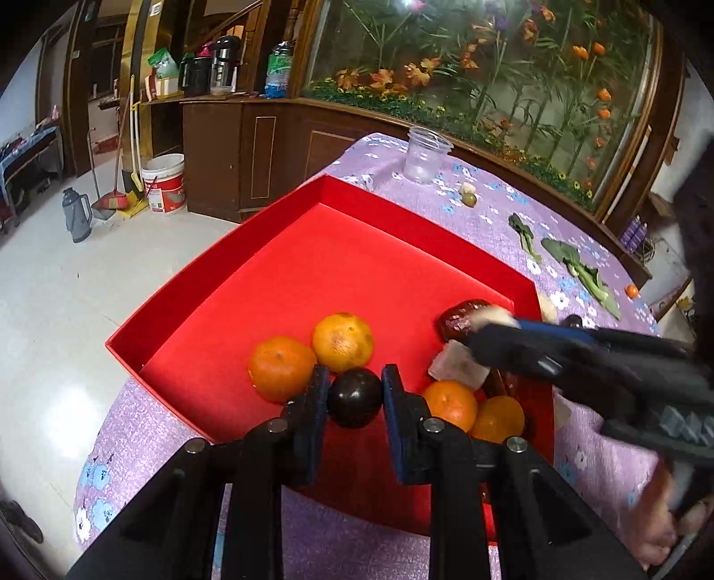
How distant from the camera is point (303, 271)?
19.7 cm

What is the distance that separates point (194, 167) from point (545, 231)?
166.4 centimetres

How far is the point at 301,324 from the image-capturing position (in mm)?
167

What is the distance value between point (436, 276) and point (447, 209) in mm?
188

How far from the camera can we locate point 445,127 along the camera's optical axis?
1.094 m

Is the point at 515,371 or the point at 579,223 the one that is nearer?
the point at 515,371

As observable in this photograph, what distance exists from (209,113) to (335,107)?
2.126ft

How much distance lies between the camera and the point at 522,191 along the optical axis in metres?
1.134

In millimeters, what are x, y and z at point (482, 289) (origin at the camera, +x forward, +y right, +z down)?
(249, 123, -11)

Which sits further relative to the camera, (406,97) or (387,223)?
(406,97)

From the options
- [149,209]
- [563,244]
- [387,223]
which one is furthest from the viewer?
[149,209]

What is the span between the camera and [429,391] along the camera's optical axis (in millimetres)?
137

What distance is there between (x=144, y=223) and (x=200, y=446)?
1.877 metres

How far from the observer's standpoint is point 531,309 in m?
0.216

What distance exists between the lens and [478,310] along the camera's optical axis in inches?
7.23

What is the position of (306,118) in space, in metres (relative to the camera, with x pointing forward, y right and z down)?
(1.131, -0.246, -0.906)

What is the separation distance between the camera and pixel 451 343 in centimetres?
15.8

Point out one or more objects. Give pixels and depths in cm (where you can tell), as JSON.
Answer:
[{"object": "clear plastic cup", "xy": [424, 154]}, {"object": "pale chunk", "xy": [458, 368], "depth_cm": 14.8}, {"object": "dark red date", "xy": [460, 315], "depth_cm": 18.2}, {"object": "dark round plum", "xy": [356, 396], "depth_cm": 10.4}, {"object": "red tray", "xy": [313, 268], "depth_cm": 20.3}]
